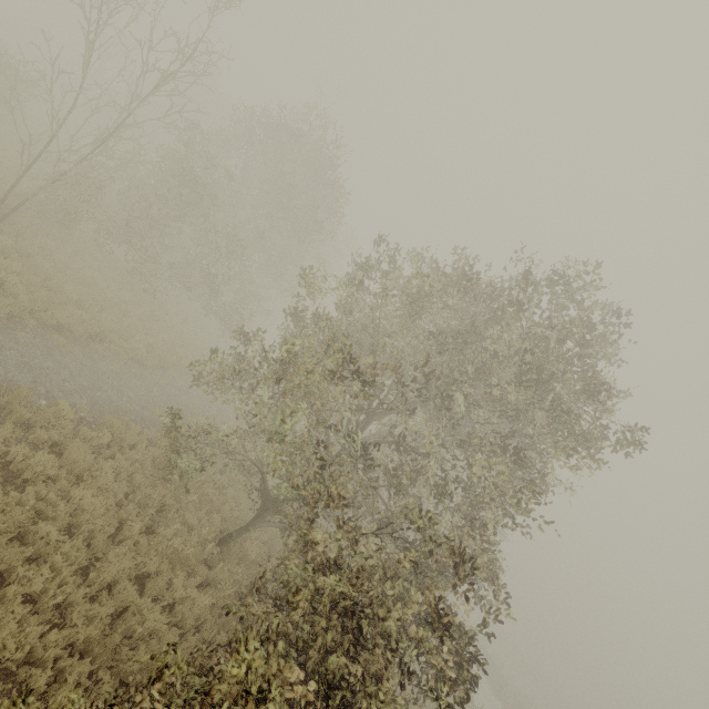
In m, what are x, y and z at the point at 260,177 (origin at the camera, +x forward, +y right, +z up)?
(20.19, -5.33, 10.06)

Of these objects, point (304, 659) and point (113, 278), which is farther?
point (113, 278)

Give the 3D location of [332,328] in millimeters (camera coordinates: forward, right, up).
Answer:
(9547, -582, 701)

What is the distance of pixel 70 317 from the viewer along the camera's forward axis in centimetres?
1188

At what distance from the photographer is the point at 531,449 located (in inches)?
333

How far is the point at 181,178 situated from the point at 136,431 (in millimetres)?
12508

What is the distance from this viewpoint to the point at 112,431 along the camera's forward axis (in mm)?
10133

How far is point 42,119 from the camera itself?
994 inches

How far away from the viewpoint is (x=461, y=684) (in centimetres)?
612

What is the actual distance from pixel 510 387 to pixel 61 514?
973cm

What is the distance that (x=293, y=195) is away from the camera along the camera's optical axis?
20.1 m

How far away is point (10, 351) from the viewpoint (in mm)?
9344

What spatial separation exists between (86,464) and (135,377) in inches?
242

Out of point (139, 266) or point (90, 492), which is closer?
point (90, 492)

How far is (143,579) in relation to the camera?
8.33 meters

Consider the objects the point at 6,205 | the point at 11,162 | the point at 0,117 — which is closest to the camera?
the point at 6,205

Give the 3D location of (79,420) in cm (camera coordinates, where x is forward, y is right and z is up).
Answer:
(986, -766, -183)

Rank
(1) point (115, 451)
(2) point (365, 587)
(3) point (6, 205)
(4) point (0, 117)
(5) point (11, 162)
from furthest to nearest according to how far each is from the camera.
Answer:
(4) point (0, 117), (5) point (11, 162), (3) point (6, 205), (1) point (115, 451), (2) point (365, 587)

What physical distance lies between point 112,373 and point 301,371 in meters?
9.63

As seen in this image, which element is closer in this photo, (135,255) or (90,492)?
(90,492)

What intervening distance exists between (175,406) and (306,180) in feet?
48.4
